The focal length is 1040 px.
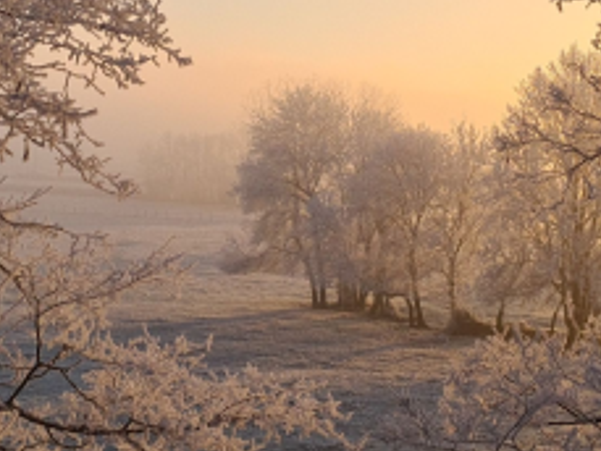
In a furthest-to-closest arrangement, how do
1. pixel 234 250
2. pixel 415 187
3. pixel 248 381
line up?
pixel 234 250, pixel 415 187, pixel 248 381

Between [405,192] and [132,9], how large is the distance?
119ft

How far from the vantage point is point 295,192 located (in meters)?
49.2

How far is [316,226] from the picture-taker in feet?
144

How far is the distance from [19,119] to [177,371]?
1667mm

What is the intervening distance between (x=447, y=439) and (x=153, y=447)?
6.01ft

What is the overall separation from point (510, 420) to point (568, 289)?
28.2 metres

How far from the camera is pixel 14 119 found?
4821 mm

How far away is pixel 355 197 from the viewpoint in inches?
1685

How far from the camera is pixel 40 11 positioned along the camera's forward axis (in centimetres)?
487

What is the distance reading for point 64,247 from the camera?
260 inches

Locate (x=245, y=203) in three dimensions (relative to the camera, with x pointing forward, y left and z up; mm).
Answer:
(52124, 2652, 1178)

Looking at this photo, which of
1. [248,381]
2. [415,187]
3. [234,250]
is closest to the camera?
[248,381]

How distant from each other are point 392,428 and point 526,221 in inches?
904

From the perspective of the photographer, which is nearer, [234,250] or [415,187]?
[415,187]

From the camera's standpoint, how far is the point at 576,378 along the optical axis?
13.2 ft

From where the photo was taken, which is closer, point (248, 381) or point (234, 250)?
point (248, 381)

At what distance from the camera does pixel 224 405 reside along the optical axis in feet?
18.7

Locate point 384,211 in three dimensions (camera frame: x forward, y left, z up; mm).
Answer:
(41983, -3434, 626)

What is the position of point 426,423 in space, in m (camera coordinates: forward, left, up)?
(4.78, -0.58, -0.89)

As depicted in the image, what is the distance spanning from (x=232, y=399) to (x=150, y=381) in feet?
1.51

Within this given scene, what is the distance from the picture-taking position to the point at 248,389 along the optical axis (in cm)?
588
